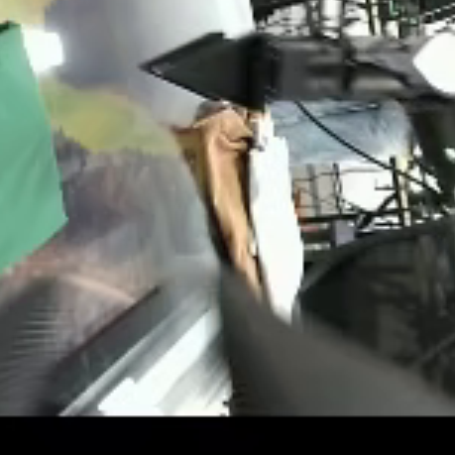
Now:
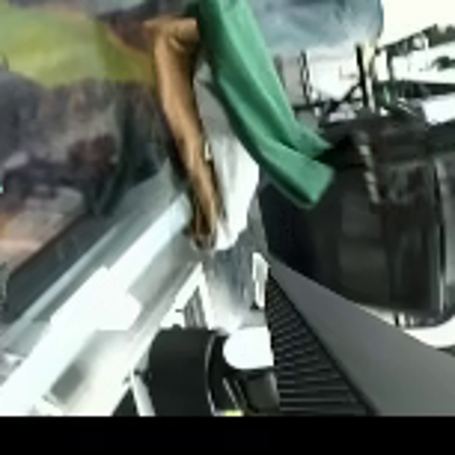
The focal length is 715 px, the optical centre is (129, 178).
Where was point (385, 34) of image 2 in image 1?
[418, 150]
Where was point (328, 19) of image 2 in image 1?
[362, 130]
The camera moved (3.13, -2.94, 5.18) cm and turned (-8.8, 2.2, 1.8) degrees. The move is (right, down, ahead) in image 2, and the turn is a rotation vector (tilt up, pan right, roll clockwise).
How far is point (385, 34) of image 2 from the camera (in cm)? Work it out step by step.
Match in image 1: (418, 150)
Lens distortion: small
Corrected for the turn = (418, 150) rotated by (8.8, -2.2, -1.8) degrees = (389, 31)
Disparity in x = 389 - 385 = 4 px, too small to triangulate
Depth by eye ≈ 217.0 cm
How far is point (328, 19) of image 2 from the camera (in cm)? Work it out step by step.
Match in image 1: (362, 130)
Lens distortion: small
Corrected for the turn = (362, 130) rotated by (8.8, -2.2, -1.8) degrees = (334, 12)
Disparity in y = 12 - 19 = -7 px, too small to triangulate
Depth by eye ≈ 216.6 cm
